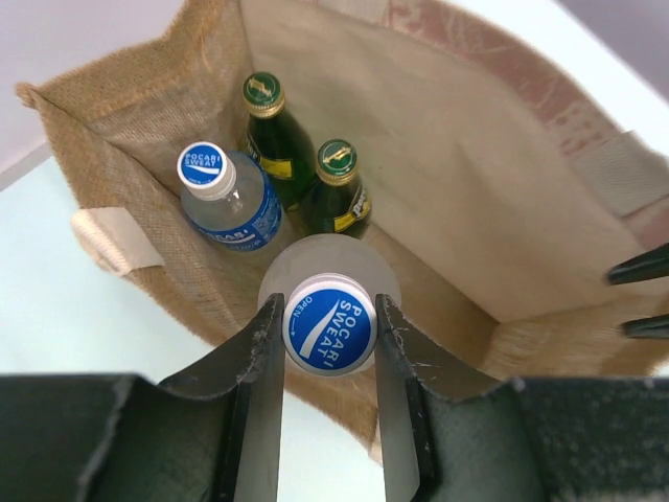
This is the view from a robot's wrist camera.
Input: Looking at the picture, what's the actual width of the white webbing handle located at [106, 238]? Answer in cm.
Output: 2.7 centimeters.
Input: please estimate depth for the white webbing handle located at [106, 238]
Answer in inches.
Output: 7.2 inches.
